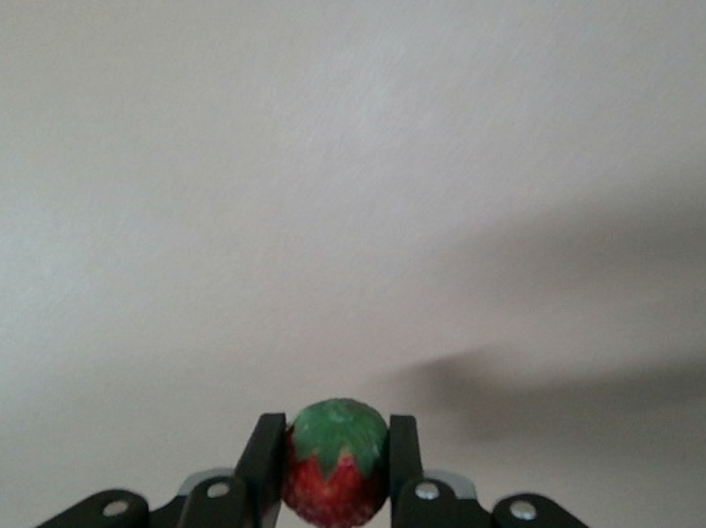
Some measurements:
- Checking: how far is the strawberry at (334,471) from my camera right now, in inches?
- around 5.5 inches
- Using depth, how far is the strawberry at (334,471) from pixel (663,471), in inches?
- around 5.0 inches
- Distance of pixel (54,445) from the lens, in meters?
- around 0.288 meters
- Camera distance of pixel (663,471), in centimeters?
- around 19.1 centimeters
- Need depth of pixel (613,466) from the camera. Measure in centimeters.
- around 19.6 centimeters
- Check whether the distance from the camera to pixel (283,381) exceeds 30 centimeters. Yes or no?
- no
